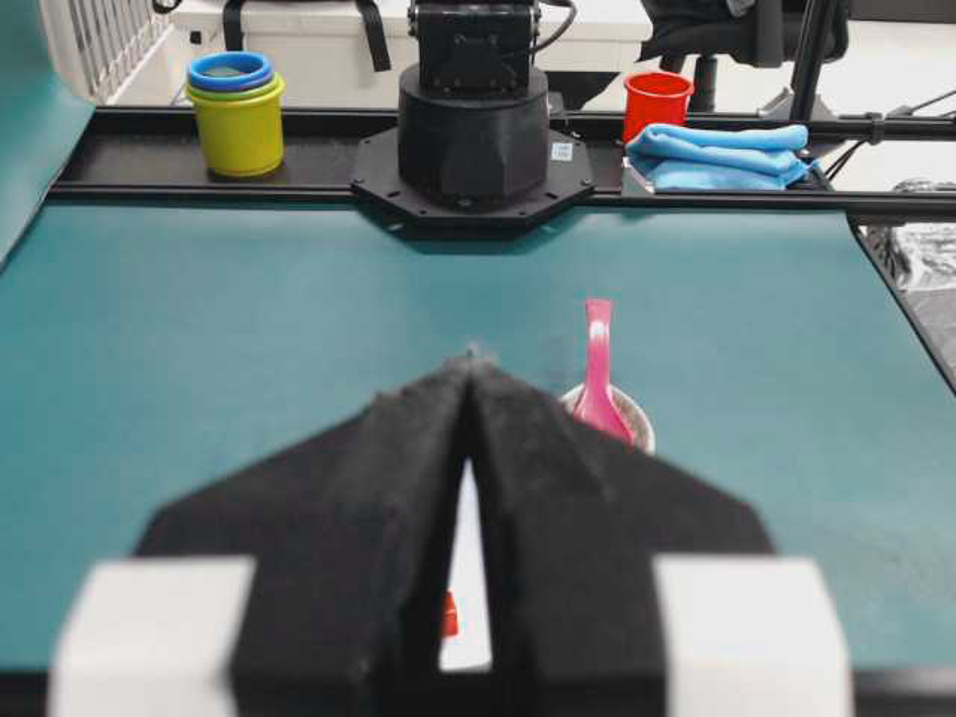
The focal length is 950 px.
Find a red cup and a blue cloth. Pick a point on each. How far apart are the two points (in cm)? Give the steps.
Red cup: pixel (656, 102), depth: about 82.8 cm
Blue cloth: pixel (717, 157), depth: about 79.8 cm
Gap across the image: about 7.1 cm
Depth gap = 82.8 - 79.8 = 3.0 cm
Distance = sqrt(gap across the image^2 + depth gap^2) = sqrt(7.1^2 + 3.0^2) = 7.7 cm
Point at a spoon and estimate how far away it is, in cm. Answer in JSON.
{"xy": [598, 375], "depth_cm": 52.3}
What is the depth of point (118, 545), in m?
0.444
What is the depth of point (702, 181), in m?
0.790
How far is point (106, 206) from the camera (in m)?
0.748
